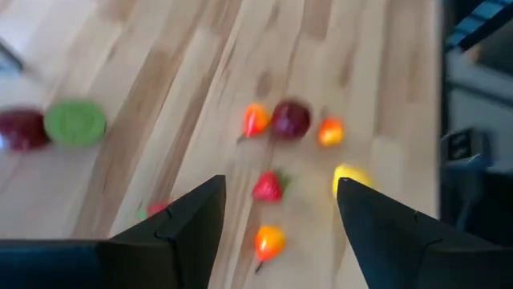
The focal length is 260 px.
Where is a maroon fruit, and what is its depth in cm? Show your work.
Position in the image: (290, 118)
Edges: (290, 99), (290, 140)
Size in the image = 140 - 99 = 41 px
Physical size ~ 4.6 cm
Depth = focal length * physical size / size in the image = 260 * 4.6 / 41 = 29.2 cm
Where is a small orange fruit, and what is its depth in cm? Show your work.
Position in the image: (269, 239)
Edges: (270, 225), (270, 259)
Size in the image = 259 - 225 = 34 px
Physical size ~ 3.3 cm
Depth = focal length * physical size / size in the image = 260 * 3.3 / 34 = 25.2 cm
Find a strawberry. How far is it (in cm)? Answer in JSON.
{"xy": [268, 186], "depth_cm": 26.9}
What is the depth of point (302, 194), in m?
0.30
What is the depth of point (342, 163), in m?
0.32
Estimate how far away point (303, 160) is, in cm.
31.5
